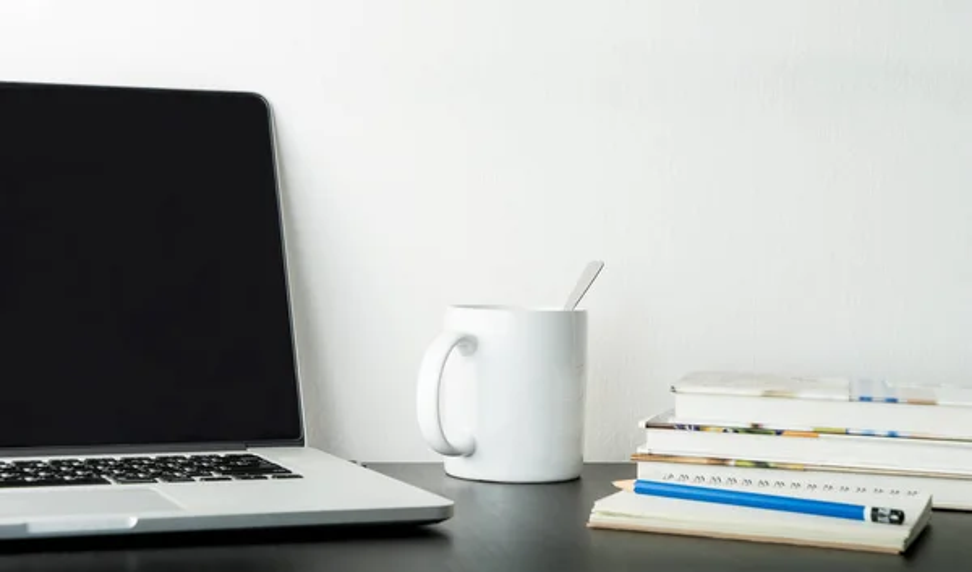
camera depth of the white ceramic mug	46.7 inches.
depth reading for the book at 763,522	39.8 inches.
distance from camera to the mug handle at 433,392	46.0 inches.
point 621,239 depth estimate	51.0 inches.
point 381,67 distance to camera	50.8 inches.
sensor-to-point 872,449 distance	43.6 inches.
